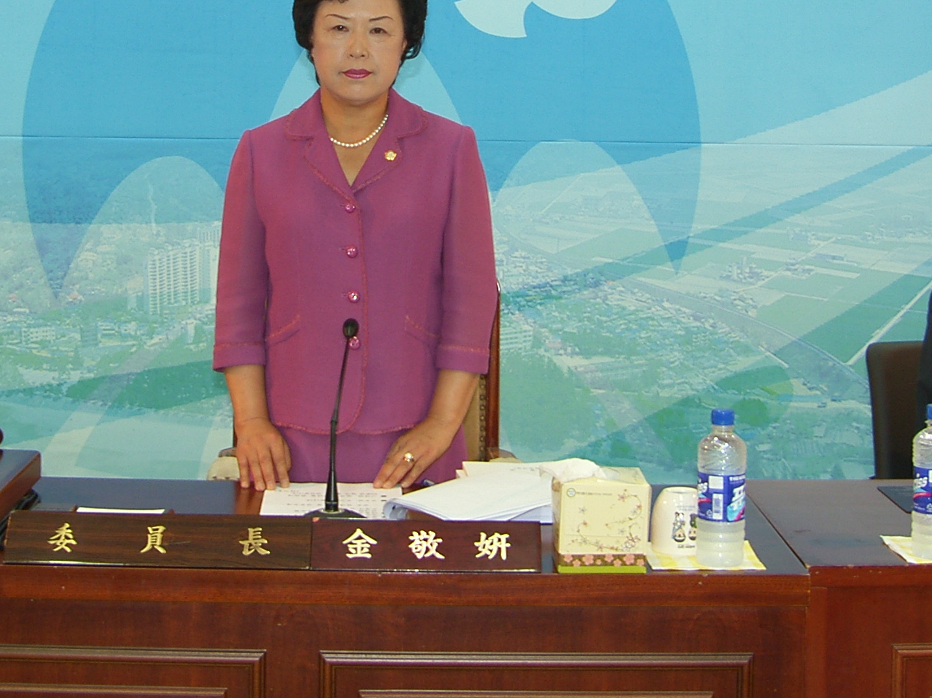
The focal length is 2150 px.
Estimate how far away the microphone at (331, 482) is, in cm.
307.0
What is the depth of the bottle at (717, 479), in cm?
286.0
